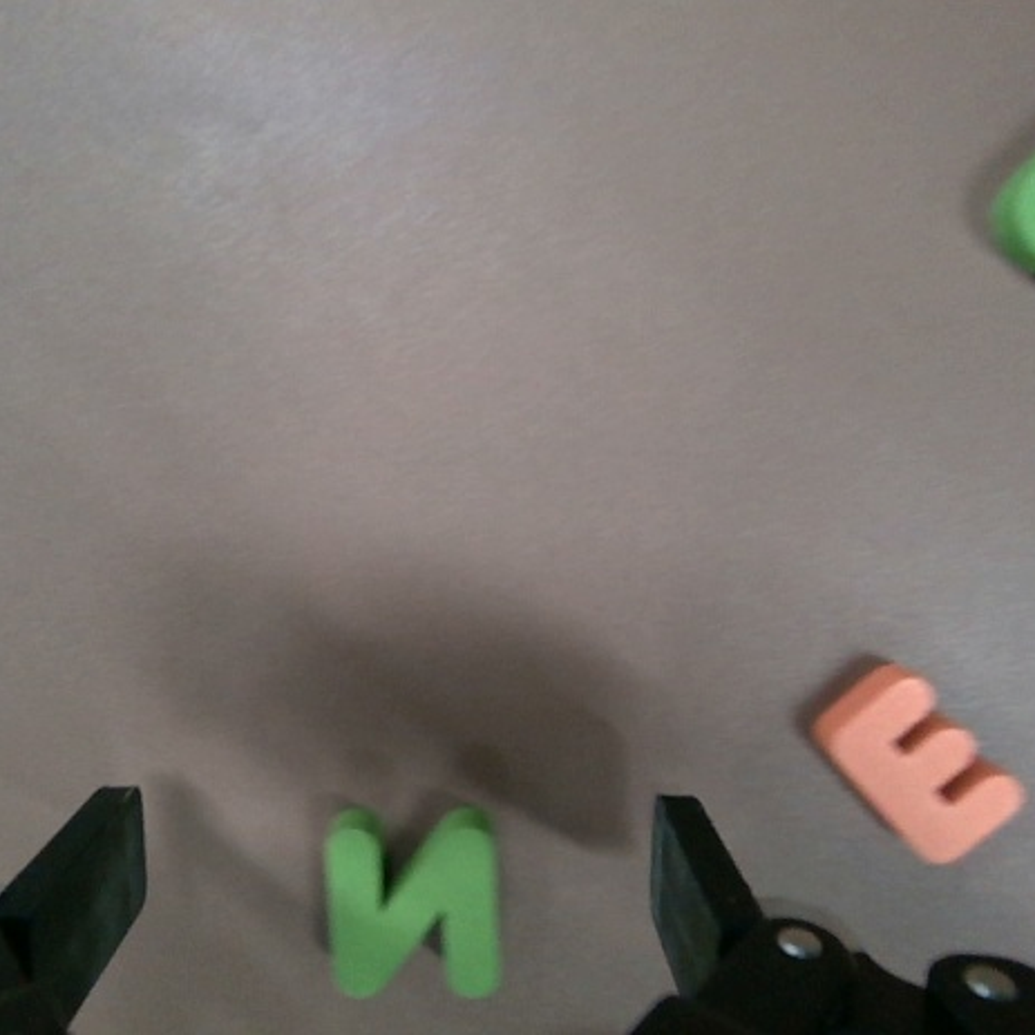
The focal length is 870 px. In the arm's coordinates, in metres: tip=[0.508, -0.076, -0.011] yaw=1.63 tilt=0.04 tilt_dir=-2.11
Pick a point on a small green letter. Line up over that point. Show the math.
Small green letter: pixel (450, 879)
Spot straight below the gripper: (399, 835)
Error right in the picture ~ 0.010 m
Error up in the picture ~ -0.004 m
Picture right, in the arm's axes = (cos(yaw), sin(yaw)) = (cos(1.63), sin(1.63)) = (-0.059, 0.998)
Picture up, in the arm's axes = (-sin(yaw), cos(yaw)) = (-0.998, -0.059)
Move = error right * picture right + error up * picture up = 0.010 * (-0.059, 0.998) + (-0.004) * (-0.998, -0.059) = (0.003, 0.010) m
Target = tip + move = (0.508, -0.076) + (0.003, 0.010) = (0.511, -0.066) m
Length of the move = sqrt(0.003**2 + 0.010**2) = 0.010 m
Lined up before moving (within 0.02 m)? 0.010 < 0.02, so yes
